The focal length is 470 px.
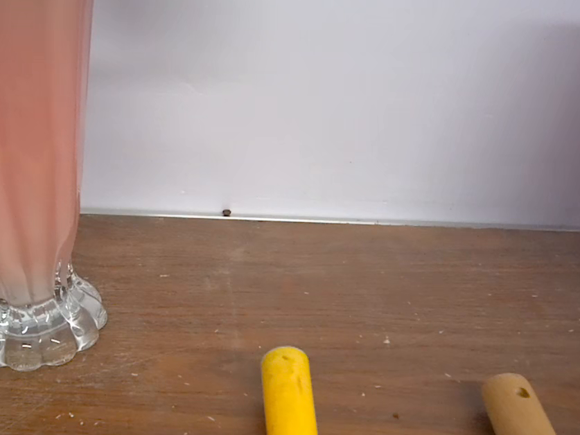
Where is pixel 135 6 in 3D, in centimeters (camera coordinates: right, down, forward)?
(-13.3, -16.3, 41.1)

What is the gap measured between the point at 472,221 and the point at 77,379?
44.6 centimetres

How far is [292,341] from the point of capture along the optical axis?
0.995ft

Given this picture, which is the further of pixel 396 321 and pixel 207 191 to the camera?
pixel 207 191

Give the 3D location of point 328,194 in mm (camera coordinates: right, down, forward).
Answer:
(33, -17, 513)

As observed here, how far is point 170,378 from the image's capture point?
25.2cm

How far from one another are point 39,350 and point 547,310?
35.7 cm

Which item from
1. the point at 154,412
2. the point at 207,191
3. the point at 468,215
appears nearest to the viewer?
the point at 154,412

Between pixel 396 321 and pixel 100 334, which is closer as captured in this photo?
pixel 100 334

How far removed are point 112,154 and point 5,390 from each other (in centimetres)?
26.7

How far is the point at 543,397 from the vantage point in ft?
0.998

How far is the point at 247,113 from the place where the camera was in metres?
0.467

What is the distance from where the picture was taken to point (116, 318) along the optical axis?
28.6 cm

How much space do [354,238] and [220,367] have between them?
210 mm

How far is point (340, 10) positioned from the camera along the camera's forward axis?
0.457 m

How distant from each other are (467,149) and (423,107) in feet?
0.212

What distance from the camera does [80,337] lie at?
26.0 centimetres

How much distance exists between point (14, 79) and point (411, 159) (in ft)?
1.322

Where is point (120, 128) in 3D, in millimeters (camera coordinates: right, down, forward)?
(-160, -78, 438)

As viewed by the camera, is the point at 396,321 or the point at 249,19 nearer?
the point at 396,321

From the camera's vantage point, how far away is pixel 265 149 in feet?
1.586

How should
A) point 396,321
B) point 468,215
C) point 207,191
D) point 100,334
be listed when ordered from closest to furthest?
point 100,334
point 396,321
point 207,191
point 468,215

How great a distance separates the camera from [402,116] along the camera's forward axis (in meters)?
0.503
